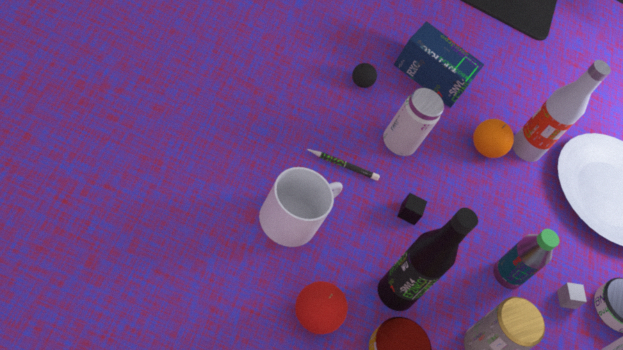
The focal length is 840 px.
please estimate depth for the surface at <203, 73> About 1.36 m.
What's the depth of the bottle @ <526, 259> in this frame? About 1.26 m.
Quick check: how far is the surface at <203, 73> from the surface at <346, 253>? About 0.37 m.
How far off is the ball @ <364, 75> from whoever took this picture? About 1.43 m.
